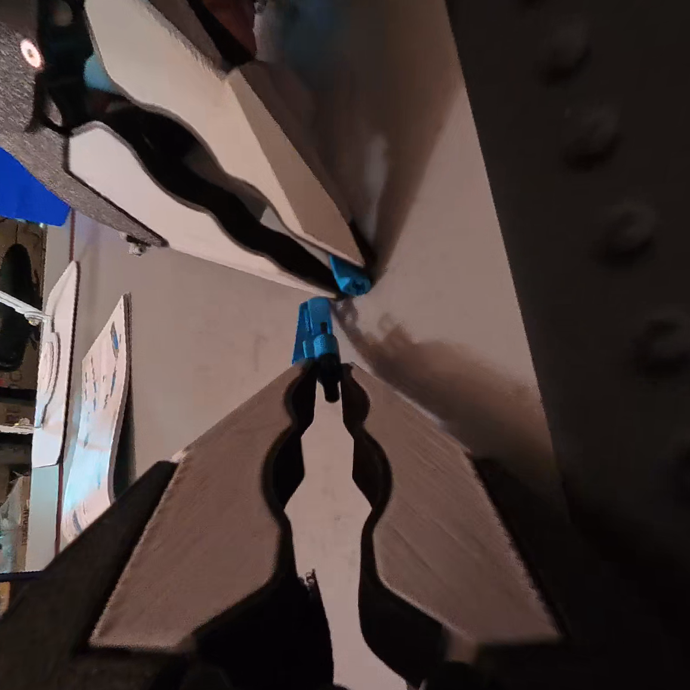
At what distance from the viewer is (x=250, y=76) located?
5.54 inches

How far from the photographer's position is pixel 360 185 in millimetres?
183

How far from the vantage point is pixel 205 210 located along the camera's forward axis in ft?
0.535

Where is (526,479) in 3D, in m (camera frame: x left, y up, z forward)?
(-0.043, -0.033, 0.112)

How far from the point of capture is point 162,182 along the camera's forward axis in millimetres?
164

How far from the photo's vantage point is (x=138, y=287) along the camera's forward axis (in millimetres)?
366

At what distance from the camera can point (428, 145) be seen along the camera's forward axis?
0.161 metres

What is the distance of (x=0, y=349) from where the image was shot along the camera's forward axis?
7.741 feet

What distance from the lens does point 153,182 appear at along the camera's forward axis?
164mm

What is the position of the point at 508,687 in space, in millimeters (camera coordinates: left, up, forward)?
(-20, -42, 54)

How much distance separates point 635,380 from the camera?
0.273 feet

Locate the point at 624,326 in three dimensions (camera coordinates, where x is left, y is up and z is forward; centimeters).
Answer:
(-4.9, 0.2, 8.6)
